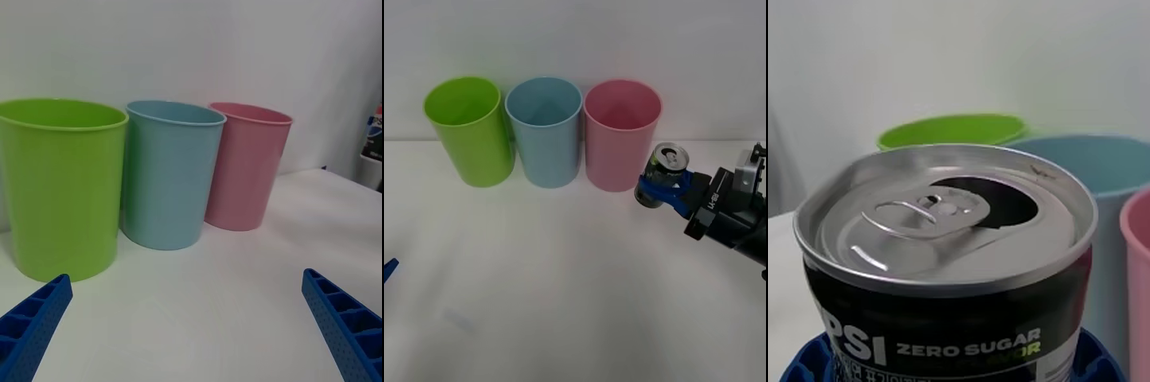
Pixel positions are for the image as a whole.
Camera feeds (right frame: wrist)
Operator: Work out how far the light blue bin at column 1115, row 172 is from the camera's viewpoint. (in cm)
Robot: 46.6 centimeters
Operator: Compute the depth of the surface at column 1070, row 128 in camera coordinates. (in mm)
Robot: 534 millimeters
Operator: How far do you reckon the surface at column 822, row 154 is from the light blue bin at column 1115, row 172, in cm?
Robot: 97.3 centimeters
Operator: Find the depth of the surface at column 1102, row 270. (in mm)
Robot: 353 millimeters
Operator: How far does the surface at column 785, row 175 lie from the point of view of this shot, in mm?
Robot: 1727 millimeters
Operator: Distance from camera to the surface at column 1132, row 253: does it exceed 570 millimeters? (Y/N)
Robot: N
